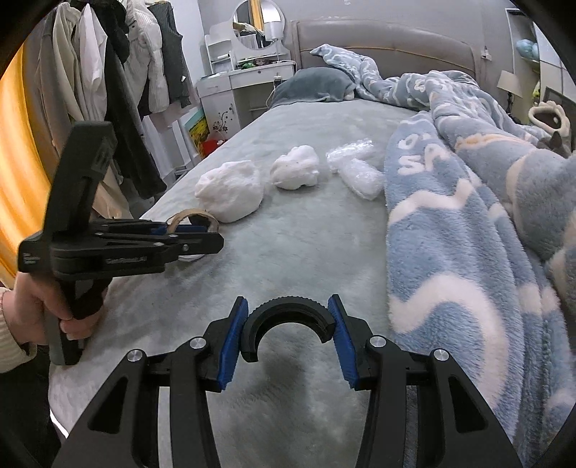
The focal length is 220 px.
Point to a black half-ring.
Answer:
(287,316)

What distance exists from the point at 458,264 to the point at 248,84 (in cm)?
171.2

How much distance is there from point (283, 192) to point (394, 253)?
15.5 cm

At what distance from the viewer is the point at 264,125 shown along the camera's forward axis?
545 millimetres

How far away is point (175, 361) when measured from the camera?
6.2cm

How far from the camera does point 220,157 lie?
40.8cm

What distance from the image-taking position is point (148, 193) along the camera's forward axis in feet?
2.295

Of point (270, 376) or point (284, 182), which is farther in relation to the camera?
point (284, 182)

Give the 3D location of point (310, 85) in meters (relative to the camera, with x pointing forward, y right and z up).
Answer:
(0.827, 0.106, 0.723)

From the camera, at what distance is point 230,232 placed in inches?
8.57

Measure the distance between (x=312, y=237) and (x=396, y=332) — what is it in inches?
4.47

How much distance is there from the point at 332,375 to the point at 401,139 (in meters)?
0.316

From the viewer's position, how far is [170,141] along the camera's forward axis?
1258 mm

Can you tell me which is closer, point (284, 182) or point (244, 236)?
point (244, 236)

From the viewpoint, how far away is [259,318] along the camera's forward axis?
0.330ft

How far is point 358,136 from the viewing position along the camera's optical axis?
1.303 feet

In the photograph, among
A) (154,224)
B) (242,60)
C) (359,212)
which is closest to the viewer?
(154,224)

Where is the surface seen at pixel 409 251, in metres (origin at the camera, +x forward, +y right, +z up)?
(0.136, 0.084, -0.006)
